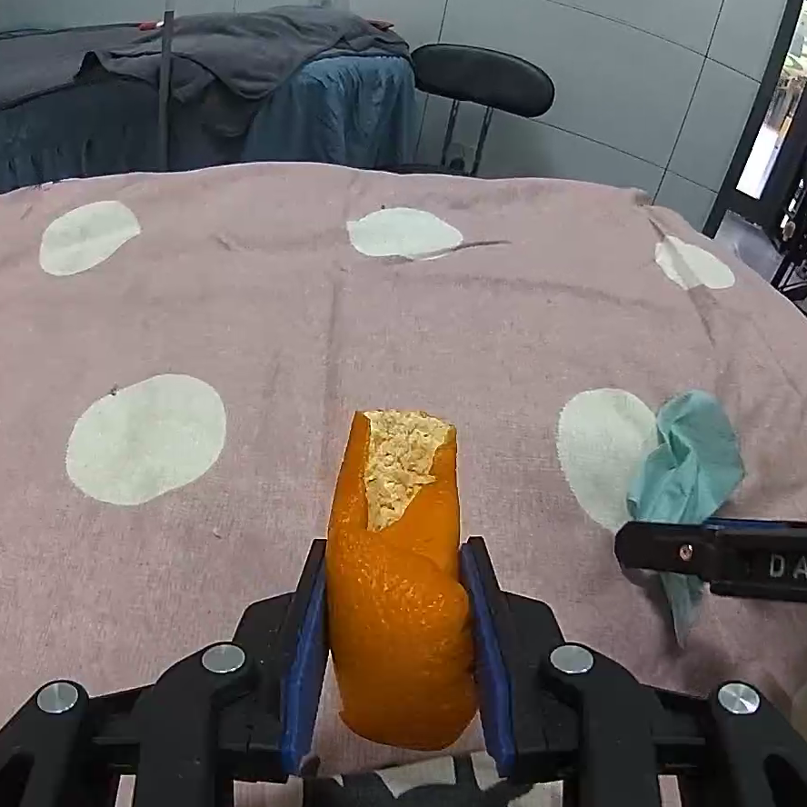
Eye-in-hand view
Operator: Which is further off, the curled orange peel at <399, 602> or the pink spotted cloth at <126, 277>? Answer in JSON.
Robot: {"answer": "pink spotted cloth"}
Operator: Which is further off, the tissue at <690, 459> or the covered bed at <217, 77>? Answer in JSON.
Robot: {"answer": "covered bed"}
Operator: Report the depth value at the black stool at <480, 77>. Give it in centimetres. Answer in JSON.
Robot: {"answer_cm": 102.4}
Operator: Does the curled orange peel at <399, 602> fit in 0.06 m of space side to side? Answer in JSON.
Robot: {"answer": true}
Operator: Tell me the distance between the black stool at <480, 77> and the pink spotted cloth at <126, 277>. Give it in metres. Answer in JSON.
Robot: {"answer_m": 1.034}
